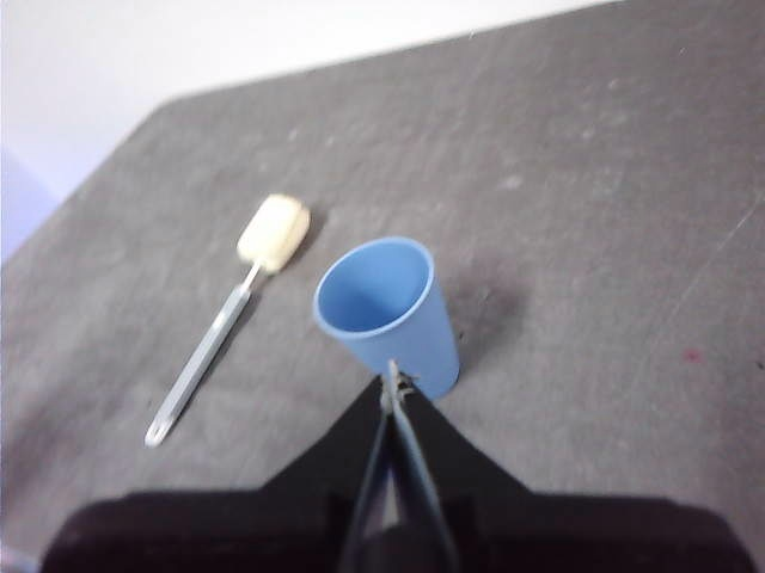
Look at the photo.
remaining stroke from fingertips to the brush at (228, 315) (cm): 36.2
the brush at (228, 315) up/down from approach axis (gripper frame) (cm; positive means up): -14.5
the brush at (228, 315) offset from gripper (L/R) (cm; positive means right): -15.7
